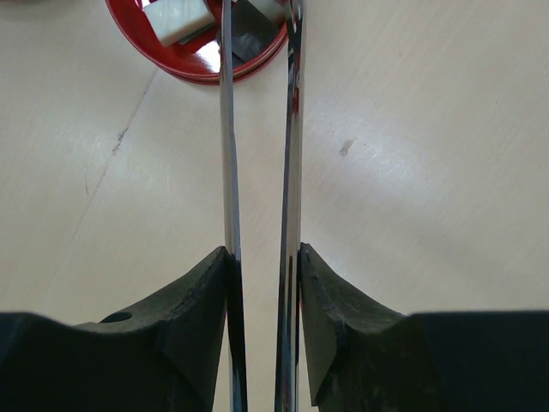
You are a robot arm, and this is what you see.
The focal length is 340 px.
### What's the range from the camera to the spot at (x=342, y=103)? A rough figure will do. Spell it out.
twenty-three centimetres

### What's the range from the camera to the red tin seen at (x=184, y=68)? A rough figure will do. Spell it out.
twenty centimetres

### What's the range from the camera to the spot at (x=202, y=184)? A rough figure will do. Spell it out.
twenty-five centimetres

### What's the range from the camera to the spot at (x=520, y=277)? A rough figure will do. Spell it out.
twenty-seven centimetres

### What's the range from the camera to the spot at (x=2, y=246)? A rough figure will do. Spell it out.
twenty-five centimetres

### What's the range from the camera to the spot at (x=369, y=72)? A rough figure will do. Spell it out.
twenty-three centimetres

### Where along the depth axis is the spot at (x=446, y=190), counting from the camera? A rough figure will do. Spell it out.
twenty-five centimetres

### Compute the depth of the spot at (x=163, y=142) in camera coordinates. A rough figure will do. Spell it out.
twenty-four centimetres

